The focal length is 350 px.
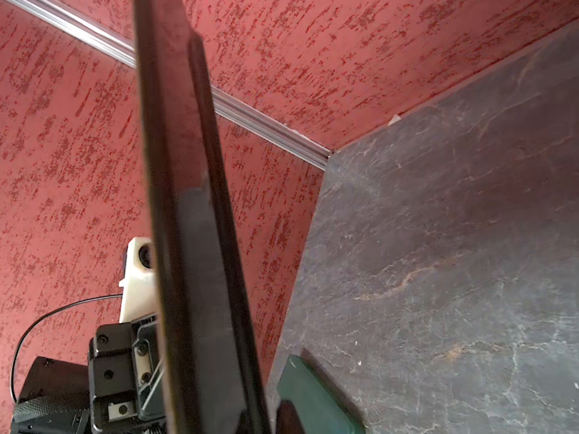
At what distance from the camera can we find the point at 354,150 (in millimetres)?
749

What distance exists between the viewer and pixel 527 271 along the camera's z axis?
36.9 centimetres

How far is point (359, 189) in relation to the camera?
0.679 m

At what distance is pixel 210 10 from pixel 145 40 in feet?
1.917

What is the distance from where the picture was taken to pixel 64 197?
0.613 m

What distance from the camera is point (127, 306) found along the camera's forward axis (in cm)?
28.7

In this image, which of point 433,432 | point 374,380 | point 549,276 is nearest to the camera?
point 549,276

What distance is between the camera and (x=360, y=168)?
696 millimetres

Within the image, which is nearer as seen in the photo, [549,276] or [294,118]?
[549,276]

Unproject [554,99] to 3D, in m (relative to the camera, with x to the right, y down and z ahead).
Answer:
(0.278, -0.117, 0.417)

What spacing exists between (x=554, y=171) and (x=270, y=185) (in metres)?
0.534

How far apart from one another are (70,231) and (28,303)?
5.43 inches

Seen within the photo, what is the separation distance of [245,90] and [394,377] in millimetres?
565

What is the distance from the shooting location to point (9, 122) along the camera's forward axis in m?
0.586

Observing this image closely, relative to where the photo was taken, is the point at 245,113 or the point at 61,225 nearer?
the point at 61,225

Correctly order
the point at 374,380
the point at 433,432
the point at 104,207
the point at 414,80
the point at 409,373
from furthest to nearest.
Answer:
the point at 104,207 > the point at 414,80 > the point at 374,380 > the point at 409,373 > the point at 433,432

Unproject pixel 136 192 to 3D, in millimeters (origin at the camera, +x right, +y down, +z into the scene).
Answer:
(-312, -47, 678)

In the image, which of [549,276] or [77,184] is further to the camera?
[77,184]

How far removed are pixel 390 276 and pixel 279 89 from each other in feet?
1.320

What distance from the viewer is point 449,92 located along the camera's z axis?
1.851 feet

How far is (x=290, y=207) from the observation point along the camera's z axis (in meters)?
0.840

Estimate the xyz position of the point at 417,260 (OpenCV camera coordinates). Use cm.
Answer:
(16.6, 5.5, 49.1)

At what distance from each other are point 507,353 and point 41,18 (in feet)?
2.908
